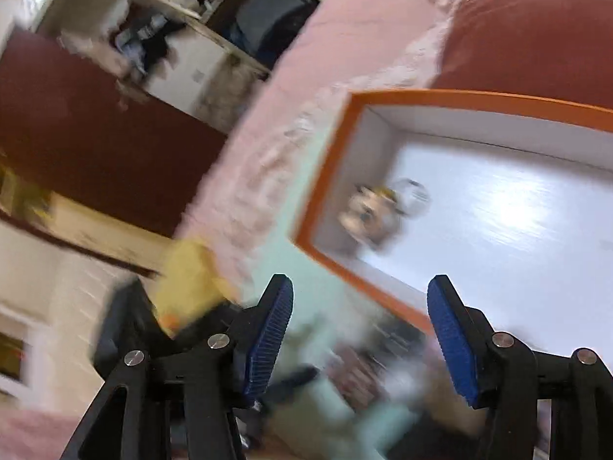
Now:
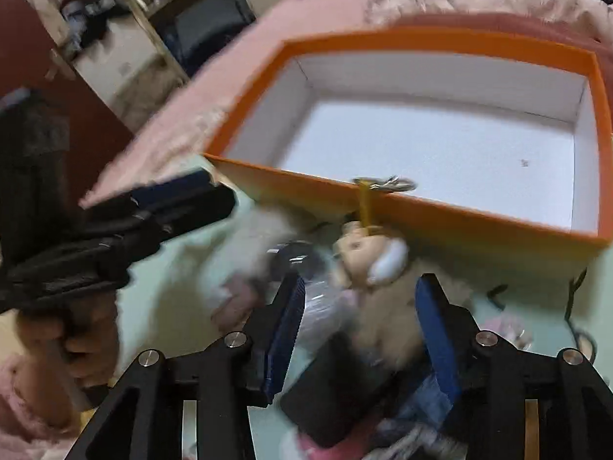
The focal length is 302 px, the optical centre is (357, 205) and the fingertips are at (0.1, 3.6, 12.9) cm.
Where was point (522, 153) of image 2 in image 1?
[612, 233]
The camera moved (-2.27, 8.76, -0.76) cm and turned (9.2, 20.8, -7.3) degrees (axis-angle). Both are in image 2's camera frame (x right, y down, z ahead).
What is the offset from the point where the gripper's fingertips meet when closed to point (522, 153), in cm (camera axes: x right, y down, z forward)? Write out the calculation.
In image 1: (612, 233)
Lens distortion: too large to triangulate
Depth by eye ≈ 18.7 cm
Right of the camera ≈ 11.6 cm
Down from the camera ≈ -3.7 cm
Offset = (right, down, depth) − fingertips = (11.6, -3.7, 18.7) − (0.1, 3.6, 12.9) = (11.5, -7.3, 5.8) cm
Between the fingers? no
